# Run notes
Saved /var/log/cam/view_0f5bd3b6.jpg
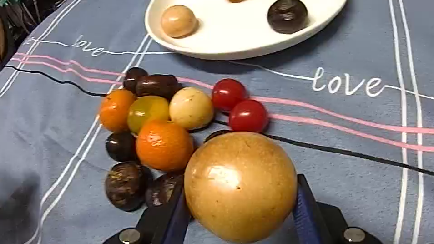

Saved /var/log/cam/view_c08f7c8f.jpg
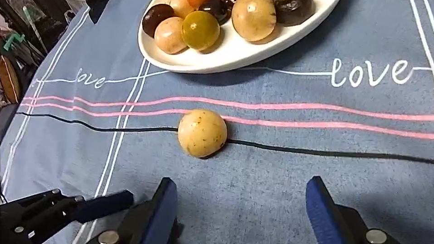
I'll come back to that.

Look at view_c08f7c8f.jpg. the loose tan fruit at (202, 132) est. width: 1.5 inches
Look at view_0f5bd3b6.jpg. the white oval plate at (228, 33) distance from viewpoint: 12.3 inches
